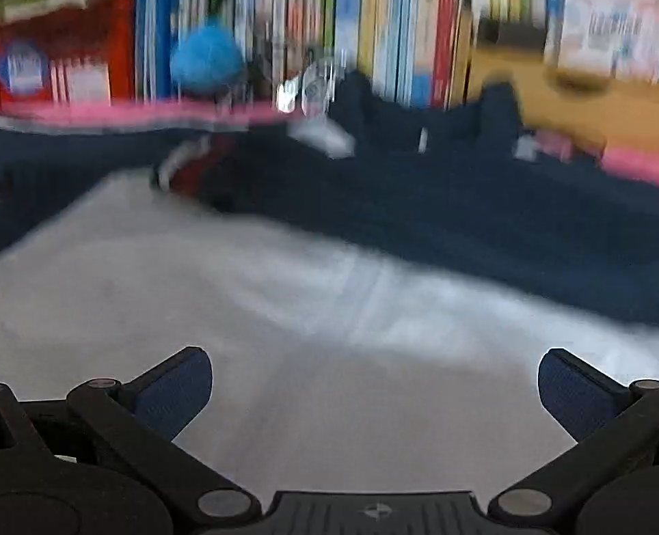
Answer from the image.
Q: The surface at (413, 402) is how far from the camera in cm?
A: roughly 17.7 cm
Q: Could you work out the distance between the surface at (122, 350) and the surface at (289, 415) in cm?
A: roughly 7.0 cm
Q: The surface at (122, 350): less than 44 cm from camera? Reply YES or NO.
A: YES
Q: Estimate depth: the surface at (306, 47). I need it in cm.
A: roughly 52.4 cm
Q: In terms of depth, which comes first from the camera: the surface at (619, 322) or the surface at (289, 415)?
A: the surface at (289, 415)
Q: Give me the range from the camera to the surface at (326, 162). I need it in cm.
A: roughly 33.2 cm
